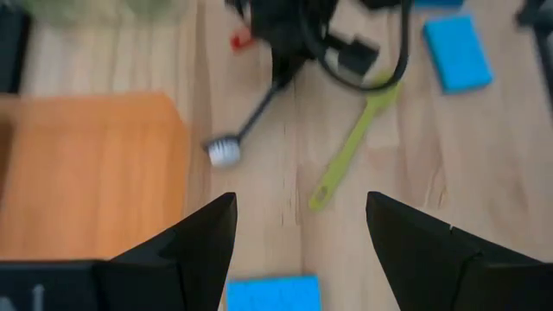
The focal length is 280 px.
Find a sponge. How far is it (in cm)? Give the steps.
Location: (460, 59)
Edges: (445, 18), (471, 89)
Apparent span = sqrt((471 - 445)**2 + (89 - 18)**2) = 76 px
True span ~ 10.5 cm
Distance from the camera = focal length * true span / apparent span = 280 * 10.5 / 76 = 38.7 cm
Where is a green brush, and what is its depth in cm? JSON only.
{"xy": [381, 99], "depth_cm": 36.4}
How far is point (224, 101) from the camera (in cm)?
37.9
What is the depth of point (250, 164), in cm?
35.9
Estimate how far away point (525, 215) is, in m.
0.34
